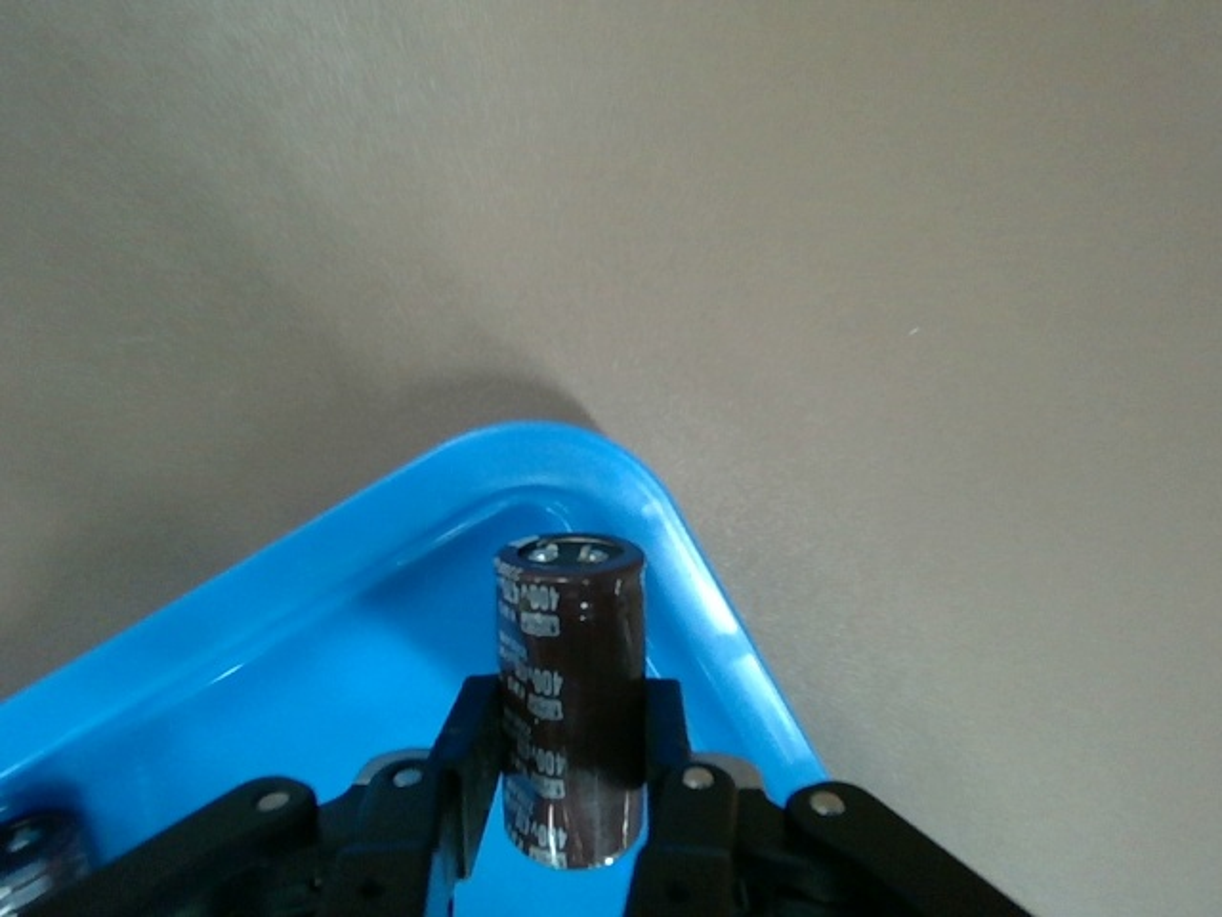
Please work out how wide the dark brown cylindrical capacitor at pixel (568,698) is.
=> 2.6 centimeters
Report the longest visible dimension of the dark brown cylindrical capacitor at pixel (568,698).
=> 6.2 centimeters
Can you tell how far the dark brown cylindrical capacitor at pixel (568,698) is from the camera?
=> 13.1 centimeters
